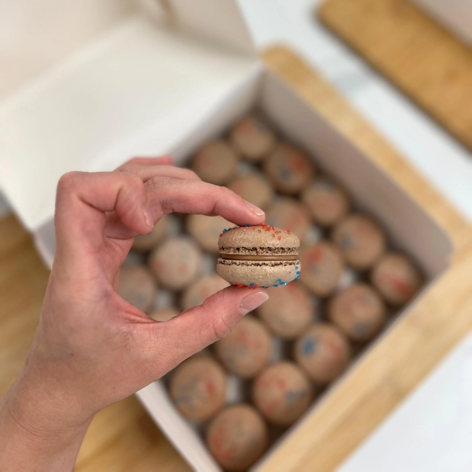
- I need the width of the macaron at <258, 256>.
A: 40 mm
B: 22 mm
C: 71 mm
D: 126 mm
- A
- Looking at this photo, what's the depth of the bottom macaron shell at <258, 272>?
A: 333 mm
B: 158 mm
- A
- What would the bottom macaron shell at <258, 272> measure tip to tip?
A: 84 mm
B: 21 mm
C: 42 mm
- C
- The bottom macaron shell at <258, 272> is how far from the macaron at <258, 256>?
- 9 mm.
